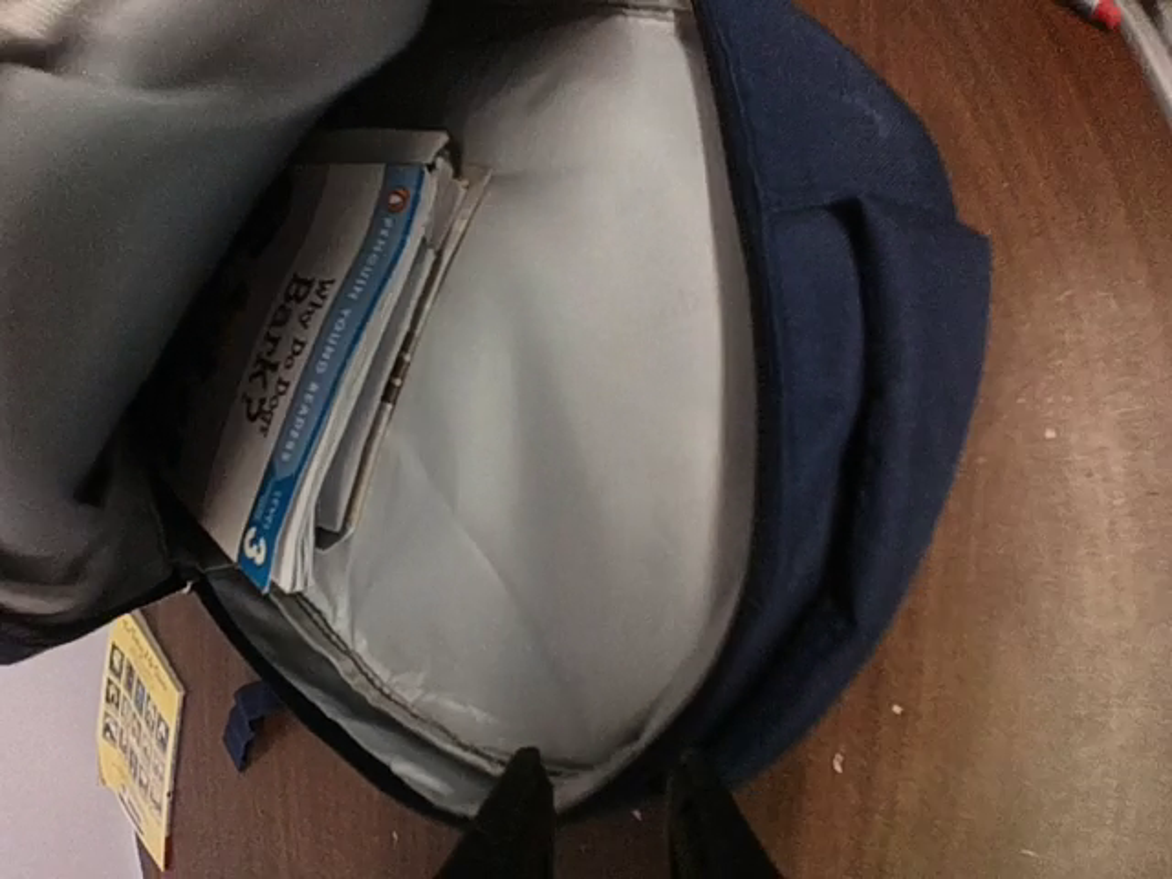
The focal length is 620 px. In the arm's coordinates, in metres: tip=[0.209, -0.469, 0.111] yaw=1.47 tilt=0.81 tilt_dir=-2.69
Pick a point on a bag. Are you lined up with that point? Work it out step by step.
Bag: pixel (669, 453)
Spot straight below the gripper: (698, 732)
Error right in the picture ≈ -0.008 m
Error up in the picture ≈ 0.068 m
Picture right, in the arm's axes = (cos(yaw), sin(yaw)) = (cos(1.47), sin(1.47)) = (0.101, 0.995)
Picture up, in the arm's axes = (-sin(yaw), cos(yaw)) = (-0.995, 0.101)
Move = error right × picture right + error up × picture up = -0.008 × (0.101, 0.995) + 0.068 × (-0.995, 0.101) = (-0.068, -0.001) m
Target = tip + move = (0.209, -0.469) + (-0.068, -0.001) = (0.141, -0.470) m
Length of the move = √((-0.068)² + (-0.001)²) = 0.068 m
Lined up (within 0.02 m)? 0.068 ≥ 0.02, so no
